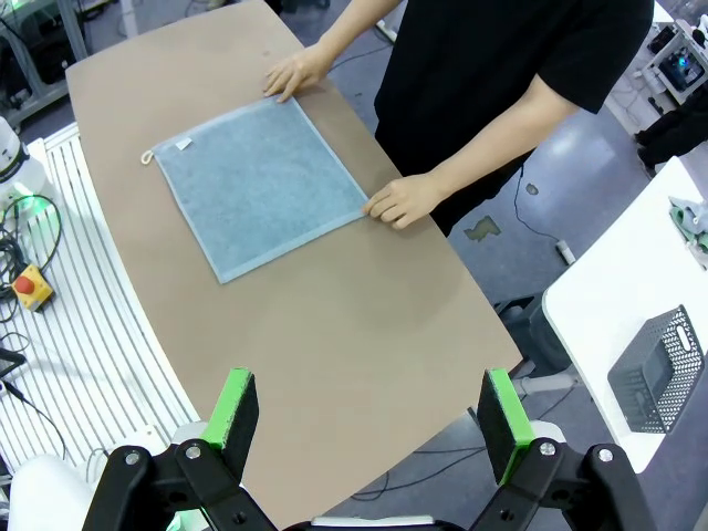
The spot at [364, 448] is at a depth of 0.668 m.
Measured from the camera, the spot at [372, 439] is 0.676 m away.
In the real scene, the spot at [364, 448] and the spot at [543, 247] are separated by 1.756 m, point to point.
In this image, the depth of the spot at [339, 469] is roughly 0.645 m.
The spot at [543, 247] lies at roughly 2.029 m from the camera.
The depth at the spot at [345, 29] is 0.789 m.
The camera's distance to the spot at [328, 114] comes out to 0.871 m.
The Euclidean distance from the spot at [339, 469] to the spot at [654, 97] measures 4.705 m.
